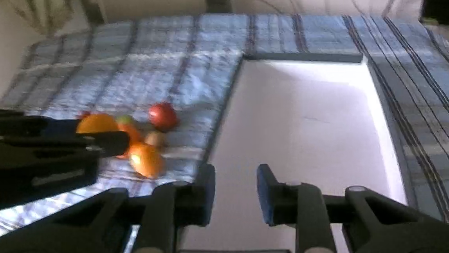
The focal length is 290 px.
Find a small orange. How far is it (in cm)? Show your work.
Position in the image: (146, 160)
Edge pixels: (139, 173), (152, 146)
Size in pixels = sqrt((152 - 139)^2 + (173 - 146)^2) = 30 px
True size ≈ 3.0 cm
Depth = focal length * true size / size in pixels = 290 * 3.0 / 30 = 29.0 cm
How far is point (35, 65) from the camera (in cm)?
55.1
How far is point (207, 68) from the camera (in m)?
0.448
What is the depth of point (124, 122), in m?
0.328
